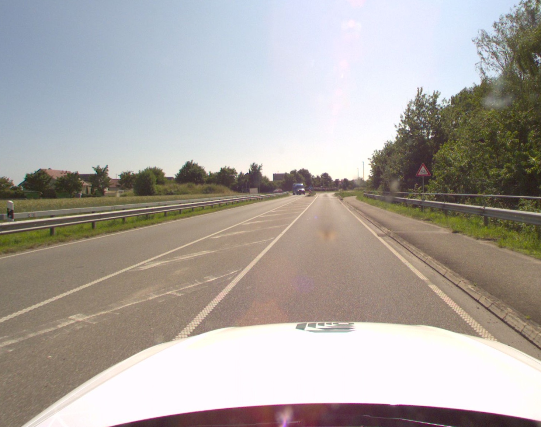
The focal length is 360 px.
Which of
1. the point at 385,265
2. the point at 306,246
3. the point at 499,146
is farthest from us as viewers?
the point at 499,146

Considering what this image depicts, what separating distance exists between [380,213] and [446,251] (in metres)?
13.1

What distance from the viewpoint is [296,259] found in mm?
7919

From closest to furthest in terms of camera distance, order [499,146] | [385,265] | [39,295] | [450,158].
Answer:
[39,295] → [385,265] → [499,146] → [450,158]

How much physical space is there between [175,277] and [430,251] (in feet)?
17.2

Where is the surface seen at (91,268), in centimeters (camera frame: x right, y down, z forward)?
(-343, 103, 769)

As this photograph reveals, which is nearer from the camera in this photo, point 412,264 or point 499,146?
point 412,264

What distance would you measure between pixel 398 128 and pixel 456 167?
1385cm

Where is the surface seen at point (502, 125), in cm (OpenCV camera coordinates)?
(1033, -382, 1443)

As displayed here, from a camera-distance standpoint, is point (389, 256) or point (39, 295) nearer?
point (39, 295)

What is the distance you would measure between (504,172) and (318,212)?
12257 millimetres

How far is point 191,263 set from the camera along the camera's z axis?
7844 mm

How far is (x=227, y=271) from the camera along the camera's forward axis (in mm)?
6916

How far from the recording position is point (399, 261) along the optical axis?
7.25 m

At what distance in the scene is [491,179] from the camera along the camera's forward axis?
13661 mm

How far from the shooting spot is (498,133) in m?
15.3

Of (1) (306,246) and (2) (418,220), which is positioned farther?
(2) (418,220)

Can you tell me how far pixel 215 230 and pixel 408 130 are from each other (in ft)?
77.2

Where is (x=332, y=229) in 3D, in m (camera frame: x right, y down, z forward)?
(2.43, 0.59, 13.58)

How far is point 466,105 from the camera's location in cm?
3177

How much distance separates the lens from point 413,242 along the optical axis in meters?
8.91

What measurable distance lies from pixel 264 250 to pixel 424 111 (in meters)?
27.0

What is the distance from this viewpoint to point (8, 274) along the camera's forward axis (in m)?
7.41
